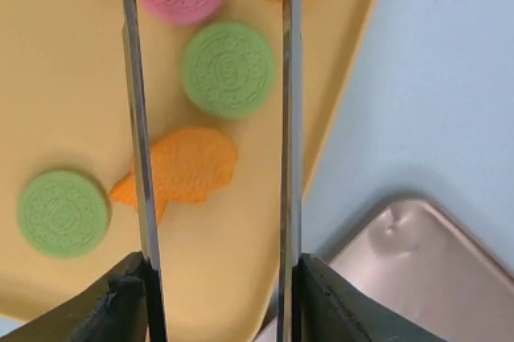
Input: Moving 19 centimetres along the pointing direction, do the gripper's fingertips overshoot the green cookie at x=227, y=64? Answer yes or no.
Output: Yes.
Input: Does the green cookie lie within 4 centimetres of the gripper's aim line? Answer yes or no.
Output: Yes.
